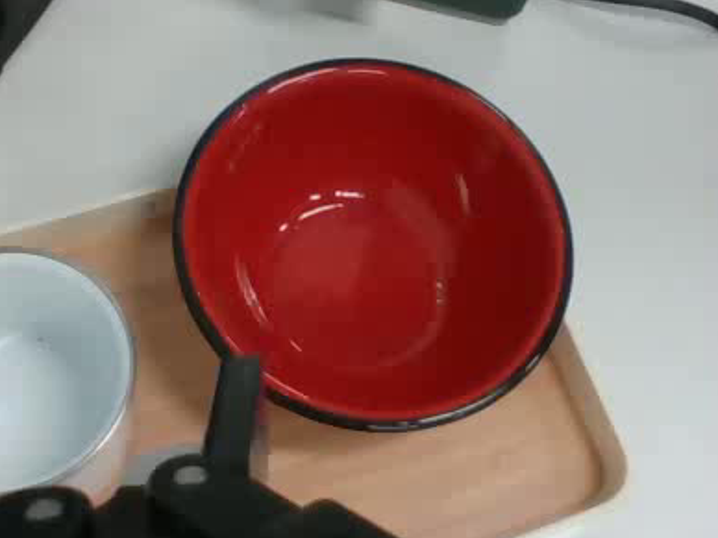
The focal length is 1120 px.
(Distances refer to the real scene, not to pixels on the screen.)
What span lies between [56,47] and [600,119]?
26.2 cm

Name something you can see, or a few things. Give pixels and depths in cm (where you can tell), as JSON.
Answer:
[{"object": "wooden tray", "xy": [539, 452], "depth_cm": 48.4}, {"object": "empty red bowl", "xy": [371, 244], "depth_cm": 49.1}, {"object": "empty white enamel mug", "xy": [2, 370]}]

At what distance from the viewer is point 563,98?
1.795 ft

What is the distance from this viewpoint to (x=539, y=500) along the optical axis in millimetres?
475

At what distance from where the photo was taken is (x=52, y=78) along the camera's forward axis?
1.687 feet

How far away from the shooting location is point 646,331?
1.665ft

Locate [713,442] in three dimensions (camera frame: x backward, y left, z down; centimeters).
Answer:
(-49.3, -15.2, 7.5)

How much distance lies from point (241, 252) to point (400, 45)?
0.484 feet

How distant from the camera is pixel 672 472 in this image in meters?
0.48

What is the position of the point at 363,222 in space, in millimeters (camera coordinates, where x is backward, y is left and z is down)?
(-495, -2, -21)

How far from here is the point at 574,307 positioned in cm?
50.7

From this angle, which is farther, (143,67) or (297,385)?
(143,67)

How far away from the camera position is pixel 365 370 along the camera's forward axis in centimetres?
46.7

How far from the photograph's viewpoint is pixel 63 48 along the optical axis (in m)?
0.52

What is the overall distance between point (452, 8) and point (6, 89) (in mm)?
218

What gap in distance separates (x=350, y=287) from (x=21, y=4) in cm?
19.5
